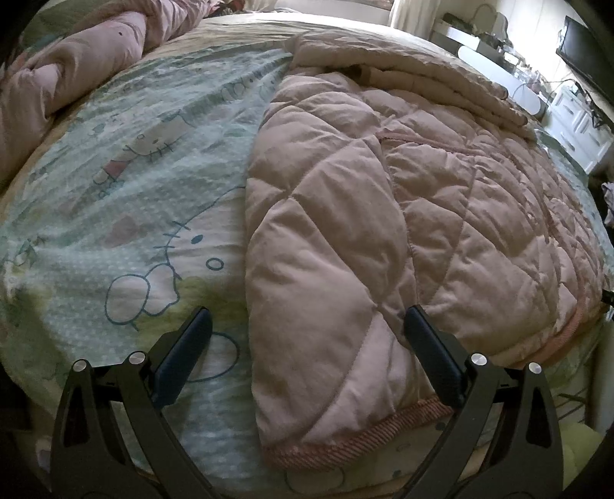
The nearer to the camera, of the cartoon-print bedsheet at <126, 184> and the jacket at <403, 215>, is the jacket.
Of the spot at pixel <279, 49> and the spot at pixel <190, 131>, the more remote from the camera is the spot at pixel <279, 49>.
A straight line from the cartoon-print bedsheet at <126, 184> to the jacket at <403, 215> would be 0.21 meters long.
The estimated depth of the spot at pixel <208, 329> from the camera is 0.10 meters.
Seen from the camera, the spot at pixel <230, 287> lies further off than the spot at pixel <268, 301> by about 0.03 meters.
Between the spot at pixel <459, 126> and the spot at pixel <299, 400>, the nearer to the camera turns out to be the spot at pixel <299, 400>.
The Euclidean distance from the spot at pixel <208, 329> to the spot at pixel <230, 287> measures 0.03 meters.
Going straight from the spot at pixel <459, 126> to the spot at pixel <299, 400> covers 0.30 meters.
